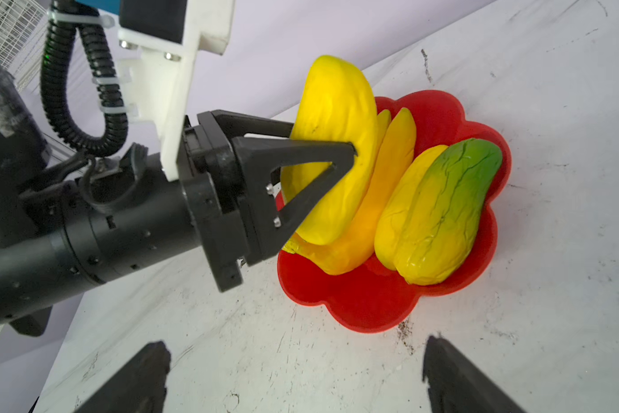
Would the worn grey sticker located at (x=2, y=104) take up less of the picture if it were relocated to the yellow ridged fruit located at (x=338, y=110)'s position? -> yes
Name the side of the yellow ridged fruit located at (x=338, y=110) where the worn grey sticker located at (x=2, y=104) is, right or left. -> left
